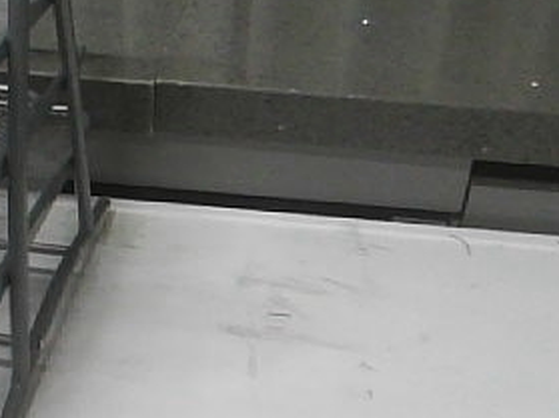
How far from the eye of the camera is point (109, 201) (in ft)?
2.29

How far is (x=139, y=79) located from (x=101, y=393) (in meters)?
0.24

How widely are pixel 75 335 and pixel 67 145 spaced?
0.415ft

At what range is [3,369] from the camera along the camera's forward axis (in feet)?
1.75

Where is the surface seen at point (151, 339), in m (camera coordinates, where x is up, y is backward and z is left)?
(-0.077, -0.575, 0.075)

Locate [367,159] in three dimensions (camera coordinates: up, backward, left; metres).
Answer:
(0.034, -0.697, -0.060)

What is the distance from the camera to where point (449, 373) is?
573mm

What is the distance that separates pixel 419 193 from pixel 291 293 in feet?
0.44

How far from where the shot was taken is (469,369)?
0.58 meters

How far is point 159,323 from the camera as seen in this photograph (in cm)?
58.9

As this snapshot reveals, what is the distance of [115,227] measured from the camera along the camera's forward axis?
0.68m

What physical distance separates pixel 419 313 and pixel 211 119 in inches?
7.59

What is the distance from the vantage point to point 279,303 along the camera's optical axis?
620 mm

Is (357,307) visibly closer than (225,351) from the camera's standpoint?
No

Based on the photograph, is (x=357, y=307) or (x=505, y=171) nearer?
(x=357, y=307)

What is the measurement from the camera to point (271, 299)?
62.2 centimetres

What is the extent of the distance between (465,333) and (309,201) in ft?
0.54

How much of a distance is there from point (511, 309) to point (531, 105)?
139mm

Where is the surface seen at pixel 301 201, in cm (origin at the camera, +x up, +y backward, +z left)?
(0.6, -71.8, -1.6)

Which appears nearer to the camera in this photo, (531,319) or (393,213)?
(531,319)

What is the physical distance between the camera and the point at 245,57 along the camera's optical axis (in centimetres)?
72.2

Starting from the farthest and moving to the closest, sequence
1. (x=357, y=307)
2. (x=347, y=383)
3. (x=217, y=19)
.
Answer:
(x=217, y=19) → (x=357, y=307) → (x=347, y=383)

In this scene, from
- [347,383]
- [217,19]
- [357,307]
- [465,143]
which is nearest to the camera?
[347,383]
